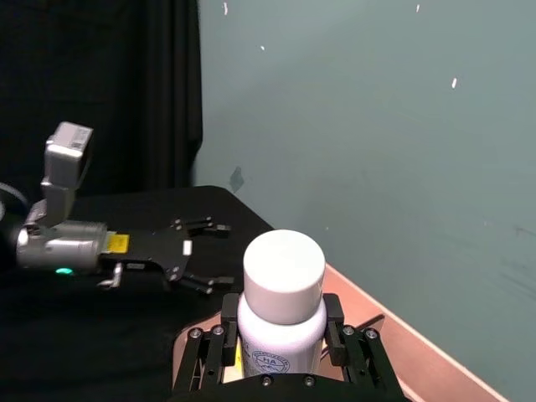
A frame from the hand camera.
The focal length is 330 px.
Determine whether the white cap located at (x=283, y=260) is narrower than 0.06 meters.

Yes

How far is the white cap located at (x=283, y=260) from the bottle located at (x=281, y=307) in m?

0.018 meters

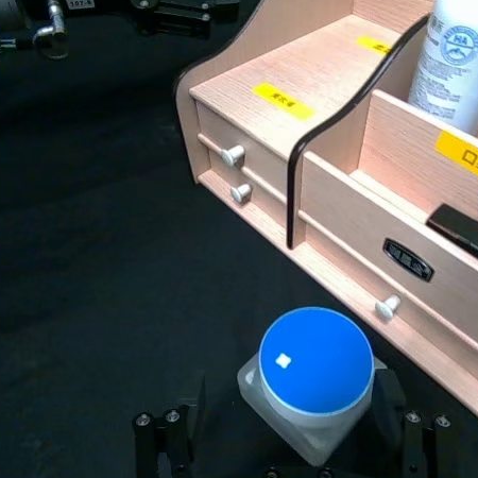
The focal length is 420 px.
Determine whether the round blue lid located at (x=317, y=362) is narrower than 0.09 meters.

Yes

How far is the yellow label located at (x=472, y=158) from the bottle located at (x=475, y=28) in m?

0.062 meters

